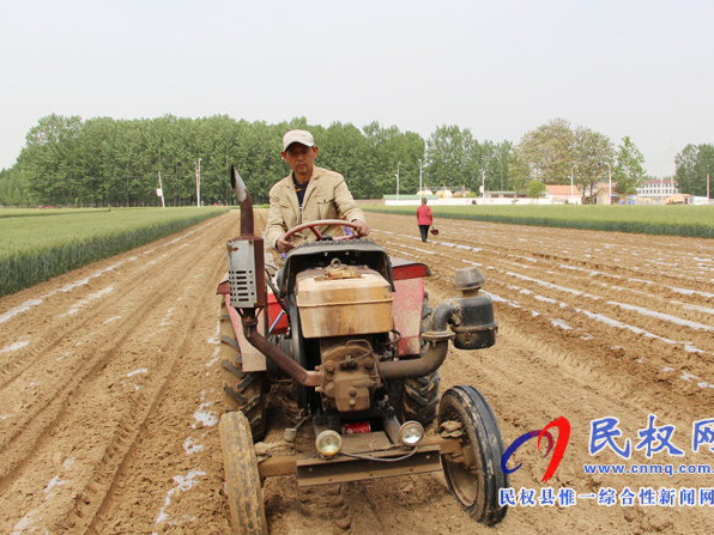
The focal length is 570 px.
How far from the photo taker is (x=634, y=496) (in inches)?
122

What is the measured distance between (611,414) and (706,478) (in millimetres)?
967

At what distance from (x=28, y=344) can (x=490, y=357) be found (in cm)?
518

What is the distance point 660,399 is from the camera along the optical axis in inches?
174

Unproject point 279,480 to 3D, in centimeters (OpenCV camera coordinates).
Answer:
(-46, 126, 336)

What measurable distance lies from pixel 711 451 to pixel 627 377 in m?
1.34

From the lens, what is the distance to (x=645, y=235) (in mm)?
20354

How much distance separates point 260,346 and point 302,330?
8.5 inches

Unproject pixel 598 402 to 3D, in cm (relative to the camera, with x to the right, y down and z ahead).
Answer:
(189, 106, 442)

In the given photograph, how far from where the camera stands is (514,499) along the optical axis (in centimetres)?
308

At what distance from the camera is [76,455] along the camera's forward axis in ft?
12.2

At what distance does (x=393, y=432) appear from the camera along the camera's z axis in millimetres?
2771

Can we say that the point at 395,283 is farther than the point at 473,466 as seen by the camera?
Yes

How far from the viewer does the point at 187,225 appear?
33604 mm

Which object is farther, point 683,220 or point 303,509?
point 683,220

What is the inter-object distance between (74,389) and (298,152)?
294 cm

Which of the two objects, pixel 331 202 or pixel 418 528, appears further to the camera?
pixel 331 202

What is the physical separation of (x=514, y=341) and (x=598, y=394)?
1.70m

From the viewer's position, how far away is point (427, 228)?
18053 millimetres

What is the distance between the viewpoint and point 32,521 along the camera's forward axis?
2939 mm

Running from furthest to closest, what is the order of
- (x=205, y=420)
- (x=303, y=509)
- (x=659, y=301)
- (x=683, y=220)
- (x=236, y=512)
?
(x=683, y=220) → (x=659, y=301) → (x=205, y=420) → (x=303, y=509) → (x=236, y=512)

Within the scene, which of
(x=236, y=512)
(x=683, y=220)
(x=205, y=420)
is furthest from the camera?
(x=683, y=220)

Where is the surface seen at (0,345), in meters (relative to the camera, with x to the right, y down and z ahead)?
(-4.08, 0.89, 6.55)
